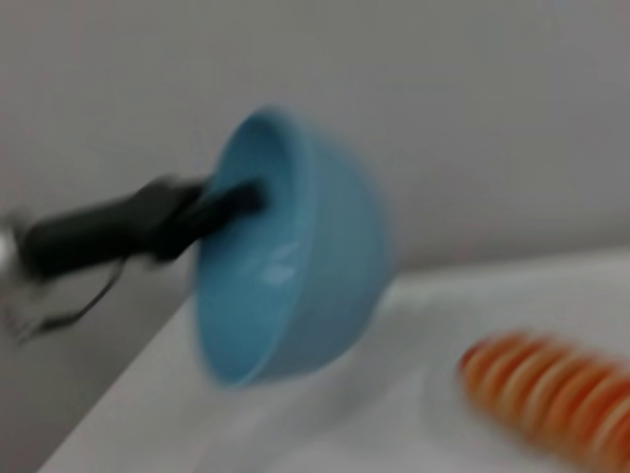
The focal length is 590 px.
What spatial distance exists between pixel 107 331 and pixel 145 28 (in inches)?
23.73

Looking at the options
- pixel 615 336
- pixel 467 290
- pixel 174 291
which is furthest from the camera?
pixel 174 291

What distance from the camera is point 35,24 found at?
56.1 cm

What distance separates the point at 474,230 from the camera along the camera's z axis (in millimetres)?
505

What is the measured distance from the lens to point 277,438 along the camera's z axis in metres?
0.494

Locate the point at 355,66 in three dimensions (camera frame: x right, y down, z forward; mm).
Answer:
(25, -126, 439)

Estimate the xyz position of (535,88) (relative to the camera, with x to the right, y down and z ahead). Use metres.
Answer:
(0.138, -0.097, 0.390)

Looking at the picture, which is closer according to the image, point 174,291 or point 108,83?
point 108,83

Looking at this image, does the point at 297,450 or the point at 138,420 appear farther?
the point at 138,420

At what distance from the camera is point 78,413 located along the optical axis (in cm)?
117.4

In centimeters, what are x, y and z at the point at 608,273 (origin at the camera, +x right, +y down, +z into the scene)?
(20.6, 2.5, 43.2)

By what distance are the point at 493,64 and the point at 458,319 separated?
0.204m

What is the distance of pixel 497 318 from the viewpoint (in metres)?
0.459

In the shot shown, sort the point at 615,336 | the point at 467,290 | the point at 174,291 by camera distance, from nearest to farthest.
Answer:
1. the point at 615,336
2. the point at 467,290
3. the point at 174,291

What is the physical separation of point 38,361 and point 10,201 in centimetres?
40.8

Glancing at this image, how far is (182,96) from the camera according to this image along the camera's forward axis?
54.5cm

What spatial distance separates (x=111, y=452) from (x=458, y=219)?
0.438 metres

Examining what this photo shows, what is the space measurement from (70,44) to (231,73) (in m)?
0.175

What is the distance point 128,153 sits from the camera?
0.644 m

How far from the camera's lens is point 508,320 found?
0.450 m

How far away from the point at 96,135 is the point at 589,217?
1.610ft

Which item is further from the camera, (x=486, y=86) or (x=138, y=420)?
(x=138, y=420)

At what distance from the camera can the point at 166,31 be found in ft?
1.635
